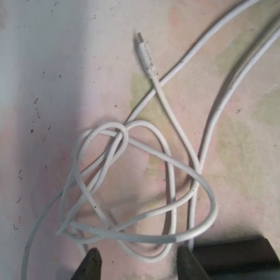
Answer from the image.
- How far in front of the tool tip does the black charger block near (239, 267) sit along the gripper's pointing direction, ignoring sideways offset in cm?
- 1.2 centimeters
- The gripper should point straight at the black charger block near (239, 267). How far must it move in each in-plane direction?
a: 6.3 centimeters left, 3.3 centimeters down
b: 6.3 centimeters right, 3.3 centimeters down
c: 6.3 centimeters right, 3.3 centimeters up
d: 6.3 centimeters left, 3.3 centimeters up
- b
